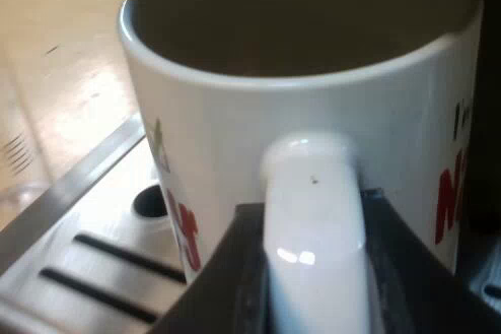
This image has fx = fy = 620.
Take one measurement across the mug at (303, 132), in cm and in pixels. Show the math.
True size: about 7.2 cm
Opposite edges: (146, 132), (469, 132)
Size in the image = 469 - 146 = 323 px
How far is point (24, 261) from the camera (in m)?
0.206
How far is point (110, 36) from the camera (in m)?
0.447
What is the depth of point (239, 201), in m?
0.127
